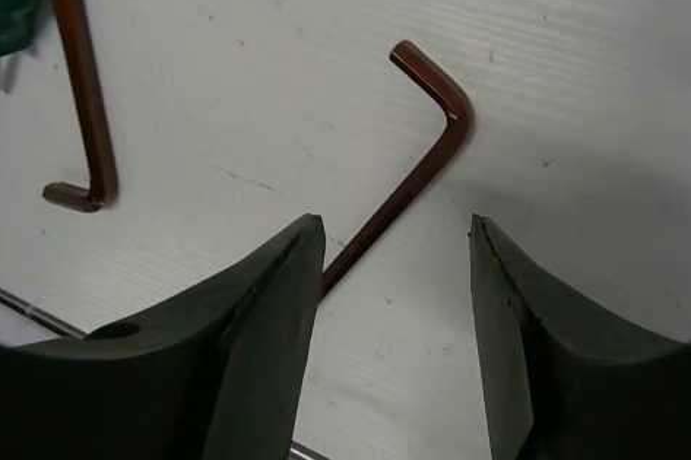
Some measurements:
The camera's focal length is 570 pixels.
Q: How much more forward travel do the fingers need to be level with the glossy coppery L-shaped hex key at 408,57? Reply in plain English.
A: About 2.9 in along the axis.
